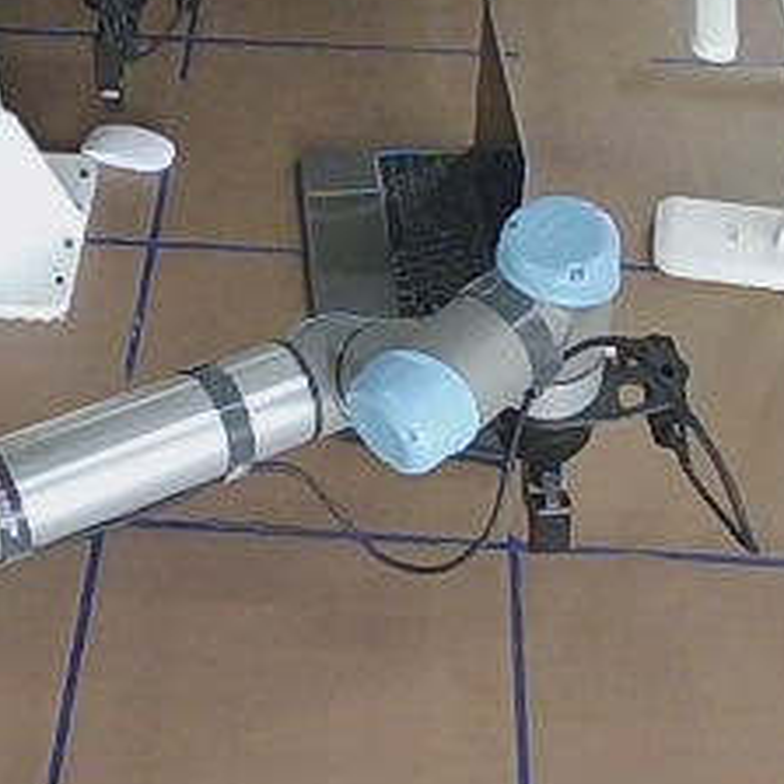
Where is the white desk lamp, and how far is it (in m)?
(701, 243), 1.451 m
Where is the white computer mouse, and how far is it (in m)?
(138, 148), 1.547 m
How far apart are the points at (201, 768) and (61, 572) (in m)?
0.246
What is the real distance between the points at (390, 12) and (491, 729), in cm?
110.2
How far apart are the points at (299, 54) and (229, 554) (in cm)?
81.1
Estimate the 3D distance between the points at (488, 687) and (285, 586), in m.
0.210
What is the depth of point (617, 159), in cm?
157.3
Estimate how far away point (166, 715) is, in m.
1.130
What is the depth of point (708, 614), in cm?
119.4
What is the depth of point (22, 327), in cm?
140.1
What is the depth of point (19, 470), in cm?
81.0
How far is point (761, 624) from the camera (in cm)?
119.0
